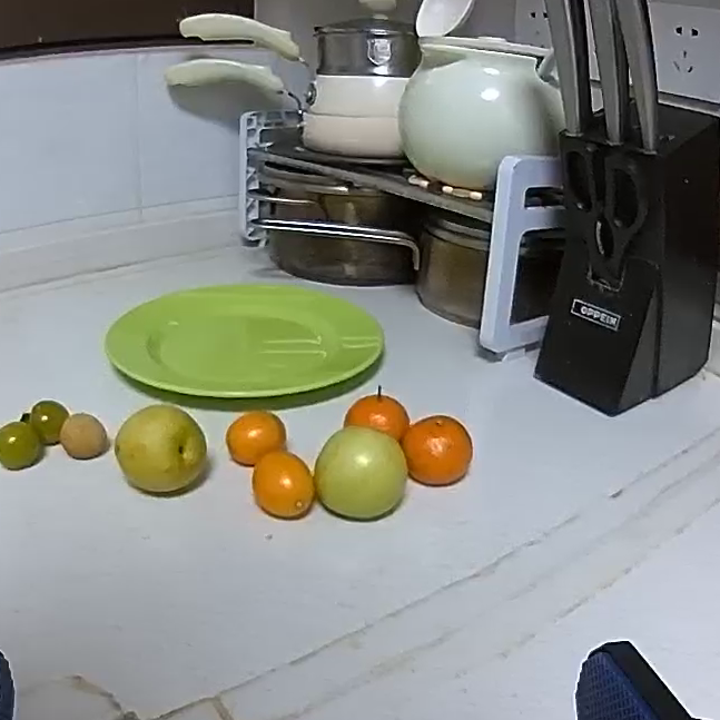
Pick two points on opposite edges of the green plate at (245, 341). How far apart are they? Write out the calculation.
Real size ≈ 21.9 cm
Opposite edges: (106, 341), (383, 341)
Size in pixels = 383 - 106 = 277 px
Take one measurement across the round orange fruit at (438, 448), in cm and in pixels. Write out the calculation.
Real size ≈ 4.0 cm
Opposite edges: (430, 416), (447, 483)
Size in pixels = √((447 - 430)² + (483 - 416)²) = 69 px
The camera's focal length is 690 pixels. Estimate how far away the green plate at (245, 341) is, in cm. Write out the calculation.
Depth = focal length · real size / size in pixels = 690 · 21.9 / 277 = 54.6 cm
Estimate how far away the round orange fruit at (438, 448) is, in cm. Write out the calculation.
Depth = focal length · real size / size in pixels = 690 · 4.0 / 69 = 40.0 cm
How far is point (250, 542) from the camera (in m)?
0.35
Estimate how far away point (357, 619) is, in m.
0.31
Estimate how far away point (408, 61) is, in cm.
60.6
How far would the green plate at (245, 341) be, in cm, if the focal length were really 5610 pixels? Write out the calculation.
Depth = focal length · real size / size in pixels = 5610 · 21.9 / 277 = 443.5 cm
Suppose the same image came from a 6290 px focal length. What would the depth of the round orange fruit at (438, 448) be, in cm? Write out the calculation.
Depth = focal length · real size / size in pixels = 6290 · 4.0 / 69 = 364.6 cm
